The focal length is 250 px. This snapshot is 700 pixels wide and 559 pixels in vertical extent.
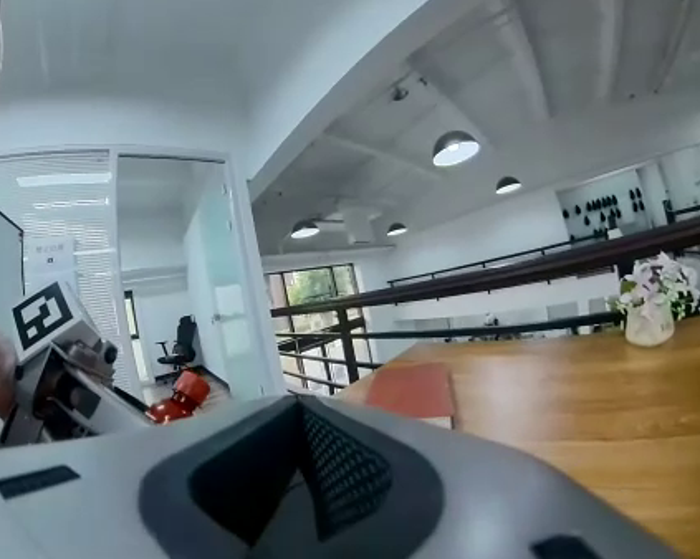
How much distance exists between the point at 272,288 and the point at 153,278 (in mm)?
2846

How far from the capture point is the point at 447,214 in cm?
644.5

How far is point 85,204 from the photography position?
3.432 ft

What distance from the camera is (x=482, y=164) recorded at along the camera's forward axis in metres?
5.361

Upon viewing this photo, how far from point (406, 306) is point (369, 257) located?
1.919 metres

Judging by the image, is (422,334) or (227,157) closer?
(422,334)

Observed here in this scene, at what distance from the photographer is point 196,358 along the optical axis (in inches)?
152.56

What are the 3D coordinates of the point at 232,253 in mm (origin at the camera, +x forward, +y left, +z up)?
(1901, 965, 215)

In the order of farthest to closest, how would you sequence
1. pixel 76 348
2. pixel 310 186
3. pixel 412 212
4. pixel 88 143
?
pixel 412 212 → pixel 310 186 → pixel 88 143 → pixel 76 348

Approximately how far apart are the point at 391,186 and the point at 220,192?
16.157 feet

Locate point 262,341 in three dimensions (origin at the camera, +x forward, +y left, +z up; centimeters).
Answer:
(182.2, 67.1, -48.9)

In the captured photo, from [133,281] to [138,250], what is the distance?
62.9 cm

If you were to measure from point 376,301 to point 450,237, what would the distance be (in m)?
6.128

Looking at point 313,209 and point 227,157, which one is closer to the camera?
point 227,157

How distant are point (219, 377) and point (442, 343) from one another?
359.6 centimetres

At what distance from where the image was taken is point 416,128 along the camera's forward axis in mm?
4046

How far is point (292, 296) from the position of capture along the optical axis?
248.22 inches

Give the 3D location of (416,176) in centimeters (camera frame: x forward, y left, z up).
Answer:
(573.5, -162.4, 244.1)

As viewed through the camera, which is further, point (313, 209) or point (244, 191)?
point (313, 209)

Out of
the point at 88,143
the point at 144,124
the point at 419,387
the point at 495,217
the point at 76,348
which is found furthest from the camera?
the point at 495,217

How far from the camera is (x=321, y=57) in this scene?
48.65 inches

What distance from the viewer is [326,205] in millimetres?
5771

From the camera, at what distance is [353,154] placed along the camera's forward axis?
441.2cm
